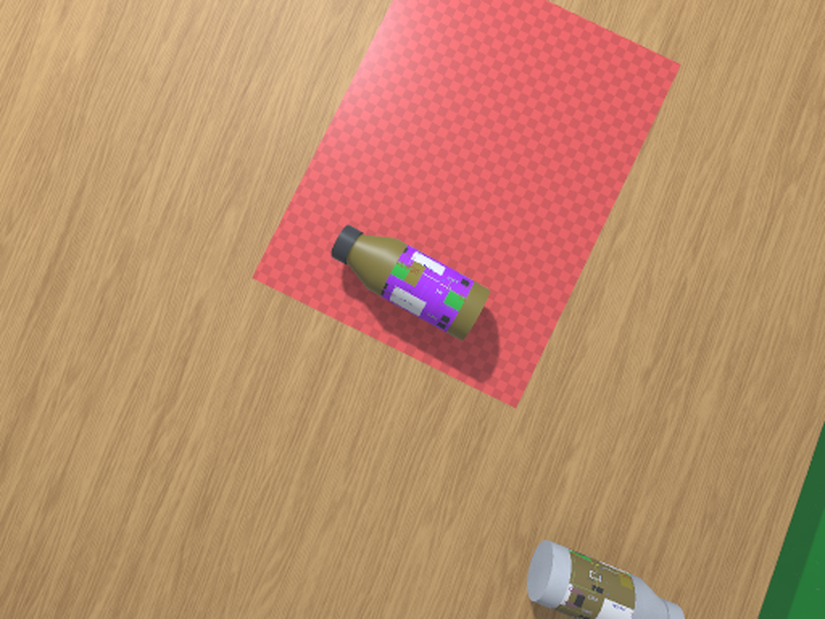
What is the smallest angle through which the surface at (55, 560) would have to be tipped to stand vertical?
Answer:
Around 90 degrees
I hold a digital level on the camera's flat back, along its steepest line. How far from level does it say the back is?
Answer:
Around 2 degrees
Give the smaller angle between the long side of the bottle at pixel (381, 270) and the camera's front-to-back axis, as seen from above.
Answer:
Around 63 degrees
